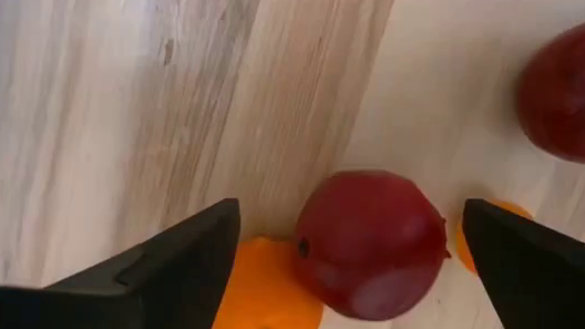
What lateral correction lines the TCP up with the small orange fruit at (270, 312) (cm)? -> left by 2.7
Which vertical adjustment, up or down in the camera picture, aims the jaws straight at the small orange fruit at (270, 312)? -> down
